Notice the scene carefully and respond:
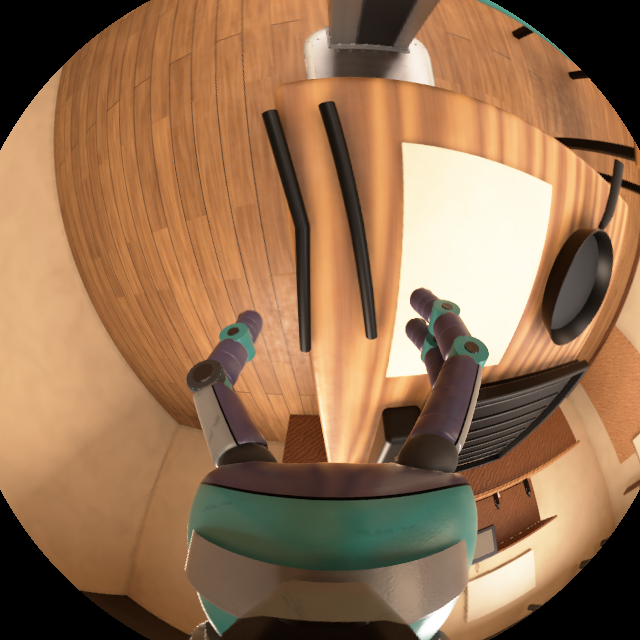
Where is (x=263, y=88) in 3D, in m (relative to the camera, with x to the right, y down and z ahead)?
(-0.243, -0.997, 0.533)

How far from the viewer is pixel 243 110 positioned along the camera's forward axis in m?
0.597

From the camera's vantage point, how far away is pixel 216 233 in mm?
950

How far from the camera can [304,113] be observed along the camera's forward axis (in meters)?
0.158

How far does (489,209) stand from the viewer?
0.632 feet

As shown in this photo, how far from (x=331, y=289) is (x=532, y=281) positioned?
0.343 m

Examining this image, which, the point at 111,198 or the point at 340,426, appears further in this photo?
the point at 111,198

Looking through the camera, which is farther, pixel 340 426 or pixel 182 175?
pixel 182 175

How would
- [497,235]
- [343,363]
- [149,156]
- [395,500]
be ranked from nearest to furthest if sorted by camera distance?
[395,500], [497,235], [343,363], [149,156]

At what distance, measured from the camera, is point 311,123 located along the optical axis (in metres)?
0.165

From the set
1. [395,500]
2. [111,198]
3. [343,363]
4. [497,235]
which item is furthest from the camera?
[111,198]

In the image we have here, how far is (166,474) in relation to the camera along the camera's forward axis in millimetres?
1752

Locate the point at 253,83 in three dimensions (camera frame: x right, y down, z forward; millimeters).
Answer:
(-290, -1032, 512)

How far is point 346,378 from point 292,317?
0.869 meters

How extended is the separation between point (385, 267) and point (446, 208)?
10.9 centimetres

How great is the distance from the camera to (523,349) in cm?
32.5

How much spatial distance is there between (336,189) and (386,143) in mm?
80

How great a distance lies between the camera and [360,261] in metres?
0.240

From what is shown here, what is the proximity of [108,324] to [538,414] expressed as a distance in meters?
3.019

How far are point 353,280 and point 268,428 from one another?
2228mm

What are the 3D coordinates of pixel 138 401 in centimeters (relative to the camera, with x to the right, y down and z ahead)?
(-208.7, 93.7, 177.4)

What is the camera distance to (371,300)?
0.884ft

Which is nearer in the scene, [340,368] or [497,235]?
[497,235]
